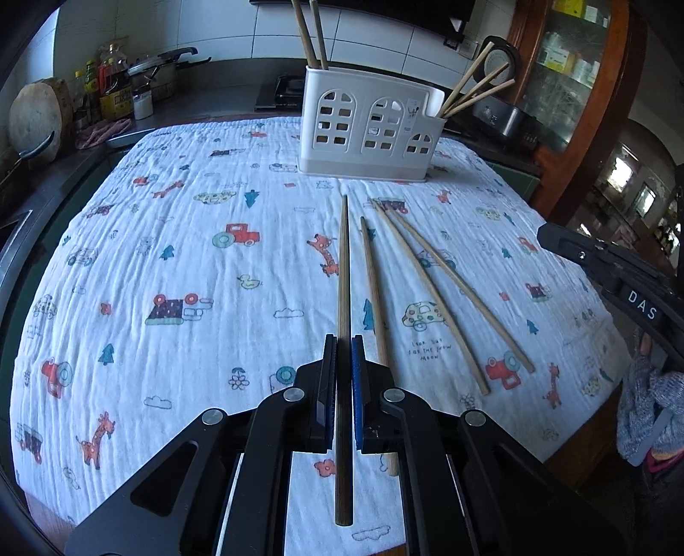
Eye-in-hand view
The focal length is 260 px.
The camera is separated from the spot at column 299, row 432 by 6.8 cm.
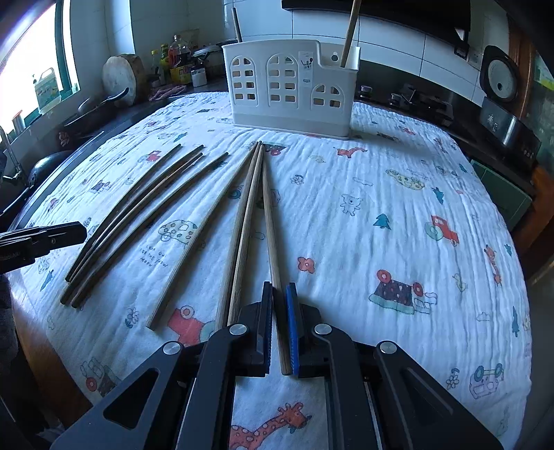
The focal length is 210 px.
The camera is separated from the spot at column 361, row 200 by 18.7 cm.
